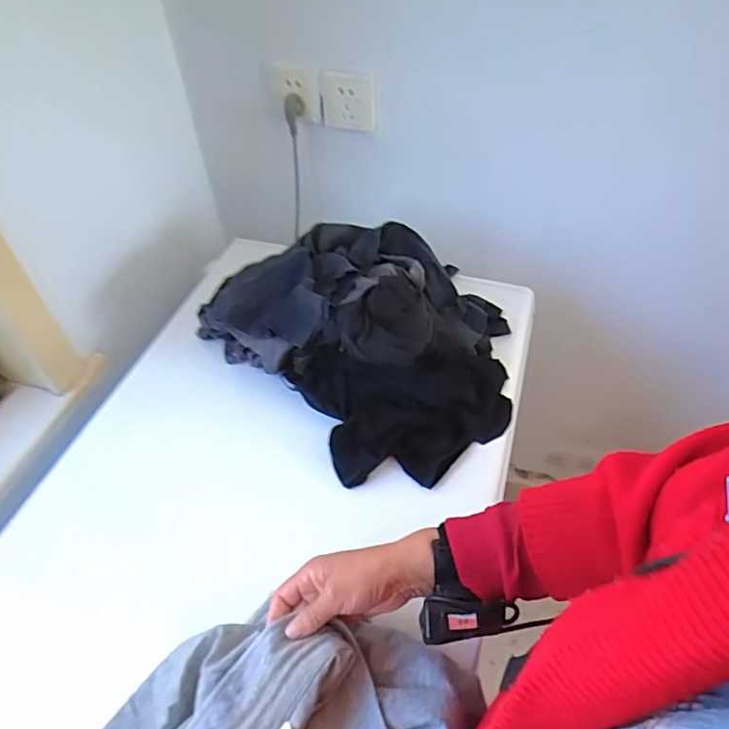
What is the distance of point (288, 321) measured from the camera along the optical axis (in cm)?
73.5

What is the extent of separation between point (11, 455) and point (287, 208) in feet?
2.378

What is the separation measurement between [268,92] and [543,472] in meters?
1.093

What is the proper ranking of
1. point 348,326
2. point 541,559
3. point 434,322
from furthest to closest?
1. point 434,322
2. point 348,326
3. point 541,559

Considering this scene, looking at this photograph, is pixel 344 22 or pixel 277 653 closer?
pixel 277 653

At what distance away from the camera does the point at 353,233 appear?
83.8cm

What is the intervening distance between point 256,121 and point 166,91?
16.4 cm

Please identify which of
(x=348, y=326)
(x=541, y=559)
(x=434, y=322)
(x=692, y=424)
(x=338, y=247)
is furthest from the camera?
(x=692, y=424)

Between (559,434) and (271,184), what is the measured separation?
87.1cm

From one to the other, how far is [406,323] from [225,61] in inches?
22.64

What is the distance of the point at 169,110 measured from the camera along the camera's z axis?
1050mm

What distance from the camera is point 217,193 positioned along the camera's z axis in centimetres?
120.0

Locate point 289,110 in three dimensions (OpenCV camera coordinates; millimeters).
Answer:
(-120, -405, 910)

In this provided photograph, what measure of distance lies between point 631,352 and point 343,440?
749 mm

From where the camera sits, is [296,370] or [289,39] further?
[289,39]

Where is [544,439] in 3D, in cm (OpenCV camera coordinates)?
(44.7, 18.7, 132.6)

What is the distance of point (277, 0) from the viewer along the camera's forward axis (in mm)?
766

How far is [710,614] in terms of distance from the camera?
191 mm

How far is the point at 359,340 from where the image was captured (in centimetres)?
66.3

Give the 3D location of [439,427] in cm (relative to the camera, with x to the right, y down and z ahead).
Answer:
(9.6, 8.2, 68.7)

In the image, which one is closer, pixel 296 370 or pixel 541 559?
pixel 541 559

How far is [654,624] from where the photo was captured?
0.210 m

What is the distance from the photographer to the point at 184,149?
3.711 feet
